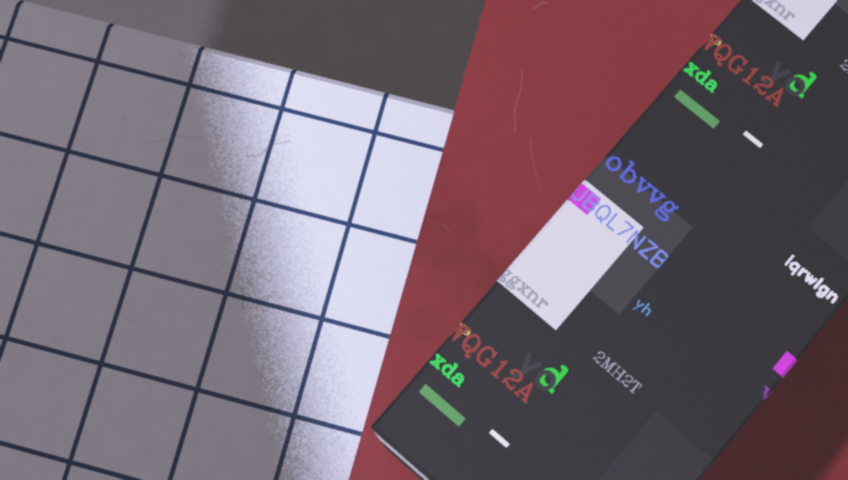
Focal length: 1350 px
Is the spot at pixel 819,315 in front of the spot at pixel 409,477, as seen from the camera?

yes

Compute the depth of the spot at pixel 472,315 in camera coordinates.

312mm

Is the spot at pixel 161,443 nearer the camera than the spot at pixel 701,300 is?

no

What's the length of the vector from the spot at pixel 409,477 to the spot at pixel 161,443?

75mm

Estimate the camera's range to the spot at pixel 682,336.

310mm

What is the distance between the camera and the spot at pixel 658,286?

313mm

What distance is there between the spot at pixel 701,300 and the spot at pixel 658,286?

10mm

